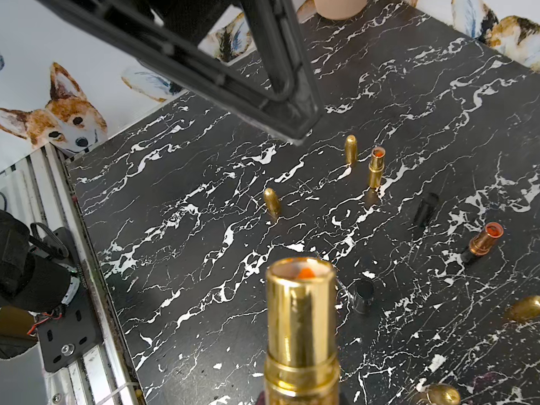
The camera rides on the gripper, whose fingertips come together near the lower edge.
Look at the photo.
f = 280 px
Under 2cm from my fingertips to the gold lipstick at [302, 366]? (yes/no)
no

